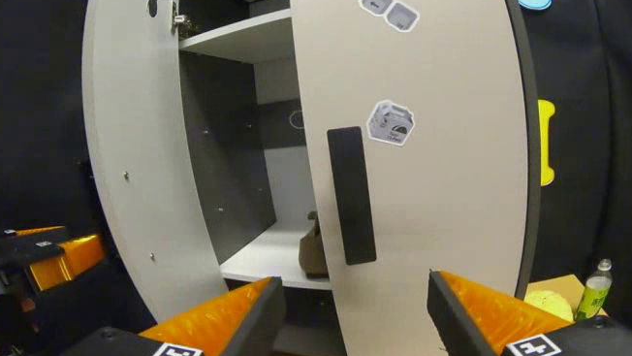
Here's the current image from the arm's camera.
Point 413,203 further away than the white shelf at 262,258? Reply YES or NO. NO.
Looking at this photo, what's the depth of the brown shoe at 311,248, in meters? 0.484
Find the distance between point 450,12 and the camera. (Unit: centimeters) 27.9
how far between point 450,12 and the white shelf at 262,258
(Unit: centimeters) 56.3
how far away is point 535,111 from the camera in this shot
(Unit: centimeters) 29.2
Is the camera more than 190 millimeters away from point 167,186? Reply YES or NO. YES.
